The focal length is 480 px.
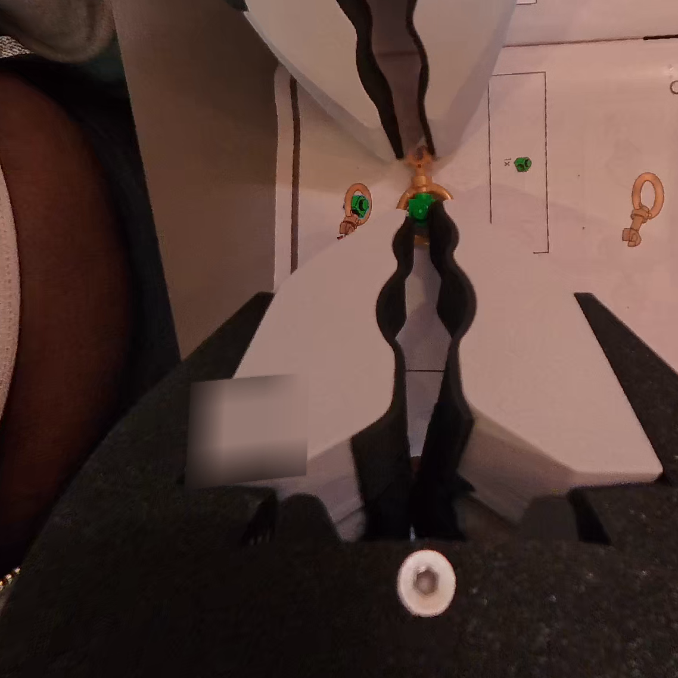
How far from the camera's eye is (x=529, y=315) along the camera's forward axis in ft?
0.28

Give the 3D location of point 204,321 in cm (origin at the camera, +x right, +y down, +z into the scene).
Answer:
(-4.2, -0.8, 16.8)

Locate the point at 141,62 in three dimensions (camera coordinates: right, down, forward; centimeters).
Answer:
(-6.7, -9.7, 16.7)

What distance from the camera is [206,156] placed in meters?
0.16

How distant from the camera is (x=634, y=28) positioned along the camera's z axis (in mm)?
116

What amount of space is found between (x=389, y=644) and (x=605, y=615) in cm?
2.1

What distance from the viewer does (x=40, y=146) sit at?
0.21m

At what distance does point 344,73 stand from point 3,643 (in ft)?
0.37

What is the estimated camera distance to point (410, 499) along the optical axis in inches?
5.97

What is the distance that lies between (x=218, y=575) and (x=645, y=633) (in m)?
0.04

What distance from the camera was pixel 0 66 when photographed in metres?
0.23

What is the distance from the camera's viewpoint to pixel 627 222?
12.4cm

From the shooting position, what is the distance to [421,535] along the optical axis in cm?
15.2

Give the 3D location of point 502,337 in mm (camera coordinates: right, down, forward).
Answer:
(29, -1, 82)

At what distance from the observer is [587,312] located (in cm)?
8.4
